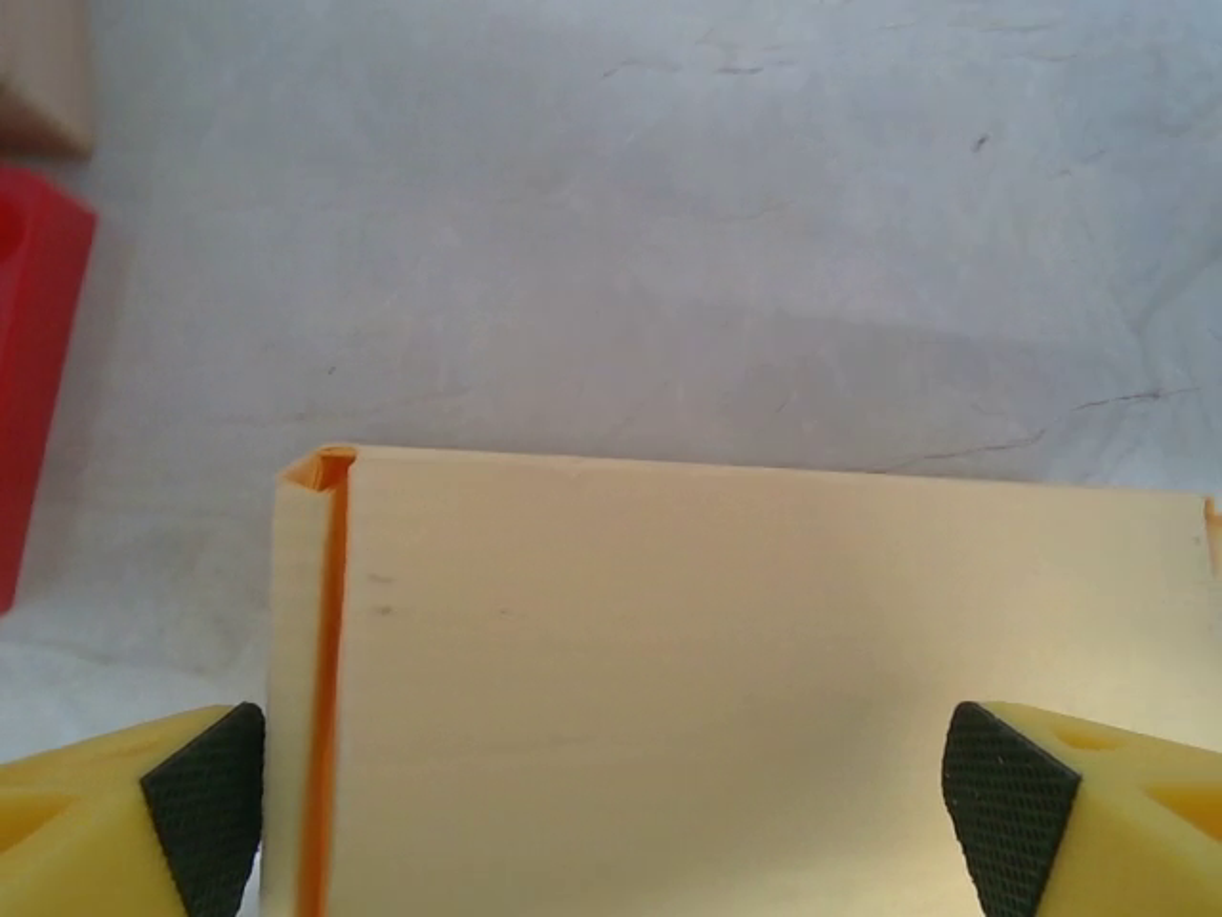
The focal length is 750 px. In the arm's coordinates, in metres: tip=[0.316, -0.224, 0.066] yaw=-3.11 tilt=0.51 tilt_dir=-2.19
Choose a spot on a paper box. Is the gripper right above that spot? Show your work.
Paper box: at (579, 686)
Going straight down, the gripper lands at: (606, 744)
Gap right in the image ≈ -0.004 m
Gap up in the image ≈ 0.009 m
Image right, in the arm's axes = (cos(yaw), sin(yaw)) = (cos(-3.11), sin(-3.11)) = (-1.000, -0.032)
Image up, in the arm's axes = (-sin(yaw), cos(yaw)) = (0.032, -1.000)
Move = gap right × image right + gap up × image up = -0.004 × (-1.000, -0.032) + 0.009 × (0.032, -1.000) = (0.004, -0.009) m
Target = tip + move = (0.316, -0.224) + (0.004, -0.009) = (0.320, -0.233) m
Distance to move = √(0.004² + (-0.009)²) = 0.010 m
Lined up (within 0.02 m)? 0.010 < 0.02, so yes
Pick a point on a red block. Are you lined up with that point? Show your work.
Red block: at (44, 224)
Going straight down, the gripper lands at: (606, 744)
Gap right in the image ≈ -0.067 m
Gap up in the image ≈ 0.066 m
Image right, in the arm's axes = (cos(yaw), sin(yaw)) = (cos(-3.11), sin(-3.11)) = (-1.000, -0.032)
Image up, in the arm's axes = (-sin(yaw), cos(yaw)) = (0.032, -1.000)
Move = gap right × image right + gap up × image up = -0.067 × (-1.000, -0.032) + 0.066 × (0.032, -1.000) = (0.069, -0.064) m
Target = tip + move = (0.316, -0.224) + (0.069, -0.064) = (0.385, -0.288) m
Distance to move = √(0.069² + (-0.064)²) = 0.094 m
Lined up (within 0.02 m)? 0.094 ≥ 0.02, so no
